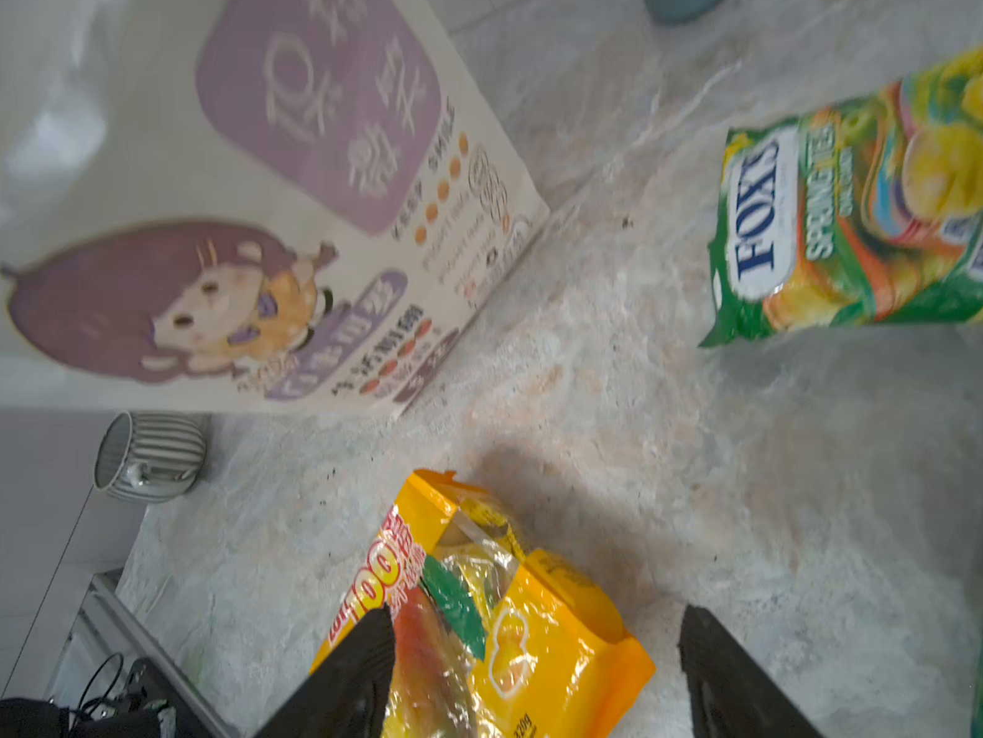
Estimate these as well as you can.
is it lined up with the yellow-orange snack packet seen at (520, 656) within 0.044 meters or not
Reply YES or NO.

NO

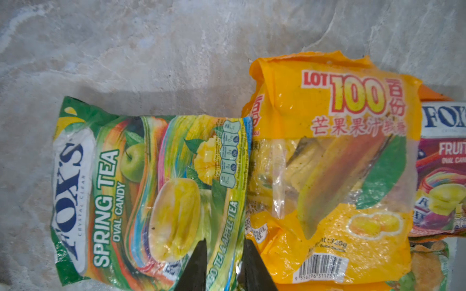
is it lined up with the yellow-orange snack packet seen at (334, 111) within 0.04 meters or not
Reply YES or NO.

NO

